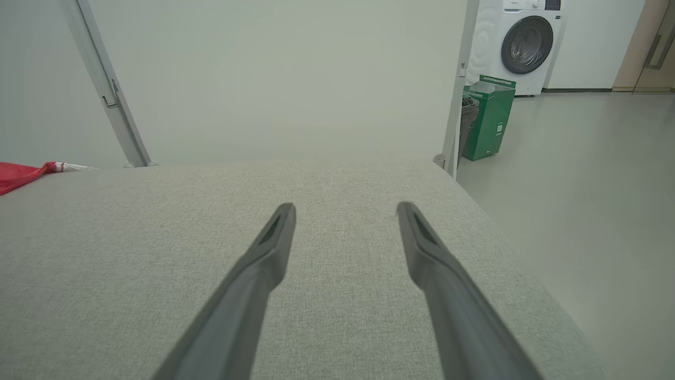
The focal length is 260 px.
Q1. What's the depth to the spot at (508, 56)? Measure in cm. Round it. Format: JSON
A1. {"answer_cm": 243}

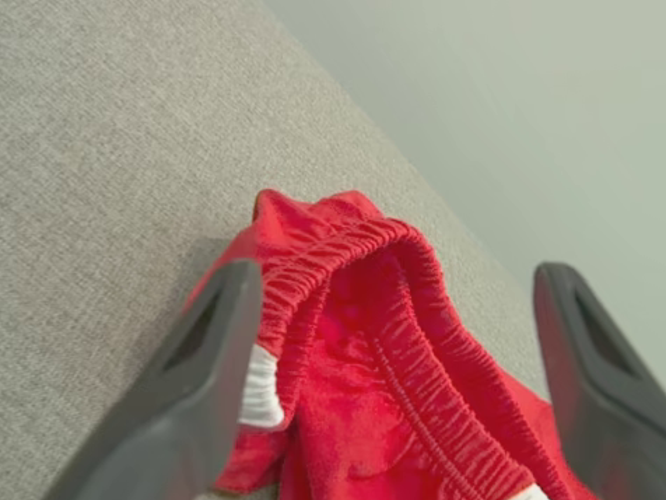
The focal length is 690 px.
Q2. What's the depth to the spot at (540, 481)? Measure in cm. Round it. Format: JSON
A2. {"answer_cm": 21}

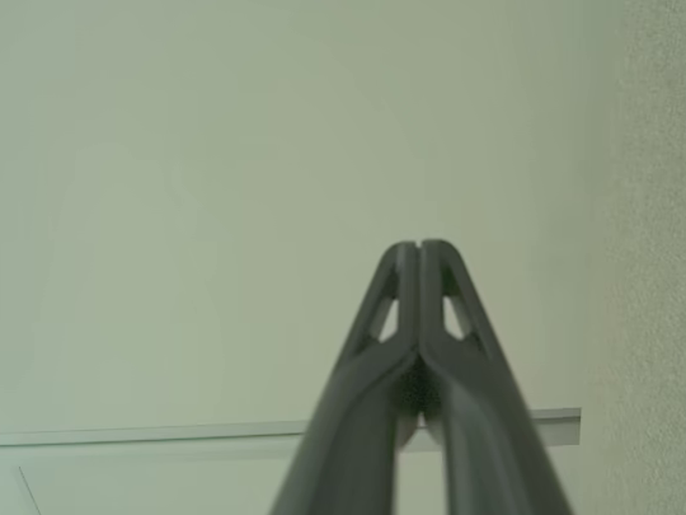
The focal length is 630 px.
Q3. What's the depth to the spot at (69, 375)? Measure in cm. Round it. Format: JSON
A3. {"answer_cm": 84}

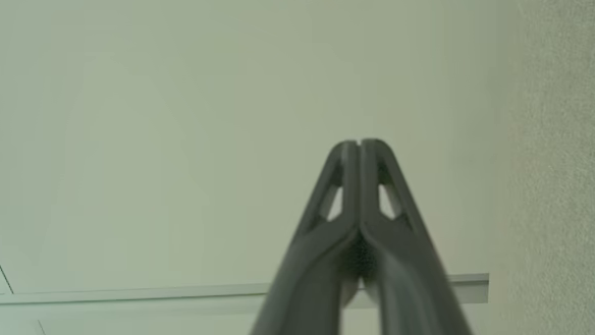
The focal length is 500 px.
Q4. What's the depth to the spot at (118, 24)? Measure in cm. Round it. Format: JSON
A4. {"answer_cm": 66}

